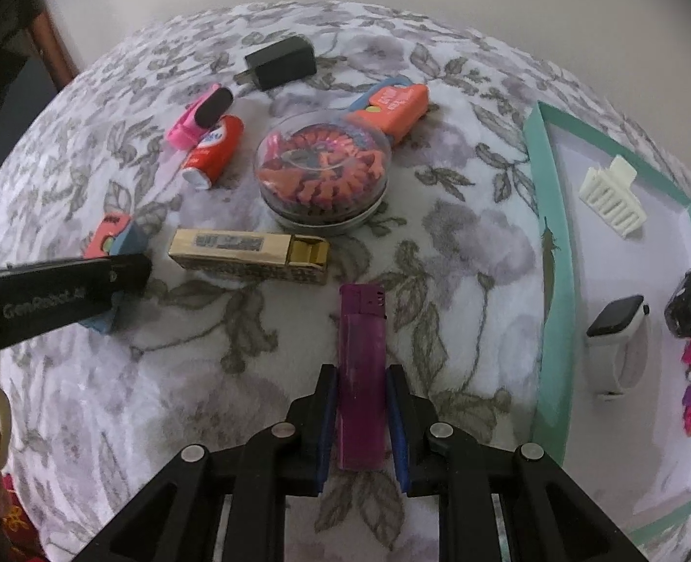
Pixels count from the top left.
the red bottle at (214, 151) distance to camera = 6.3 inches
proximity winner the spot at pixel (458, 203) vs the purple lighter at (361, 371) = the purple lighter at (361, 371)
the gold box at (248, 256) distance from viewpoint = 5.2 inches
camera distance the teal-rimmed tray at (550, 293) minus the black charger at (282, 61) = -2.4 inches
